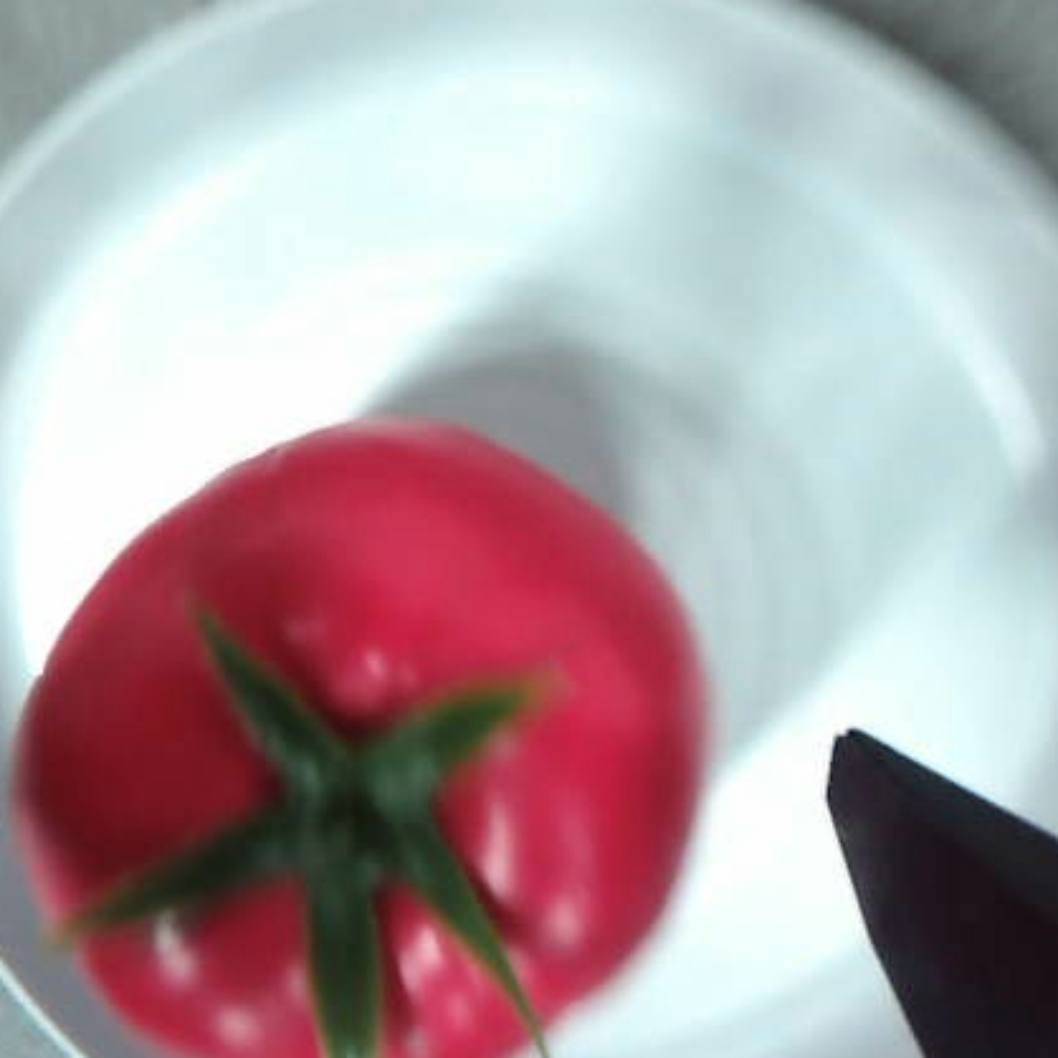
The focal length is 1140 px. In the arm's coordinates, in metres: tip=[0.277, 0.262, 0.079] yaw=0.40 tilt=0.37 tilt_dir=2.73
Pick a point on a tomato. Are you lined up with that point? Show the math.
Tomato: at (368, 755)
Spot straight below the gripper: (416, 769)
Gap right in the image ≈ -0.002 m
Gap up in the image ≈ 0.005 m
Image right, in the arm's axes = (cos(yaw), sin(yaw)) = (cos(0.40), sin(0.40)) = (0.921, 0.389)
Image up, in the arm's axes = (-sin(yaw), cos(yaw)) = (-0.389, 0.921)
Move = gap right × image right + gap up × image up = -0.002 × (0.921, 0.389) + 0.005 × (-0.389, 0.921) = (-0.004, 0.004) m
New position = tip + move = (0.277, 0.262) + (-0.004, 0.004) = (0.273, 0.266) m
Length of the move = √((-0.004)² + 0.004²) = 0.006 m
Lined up (within 0.02 m)? 0.006 < 0.02, so yes
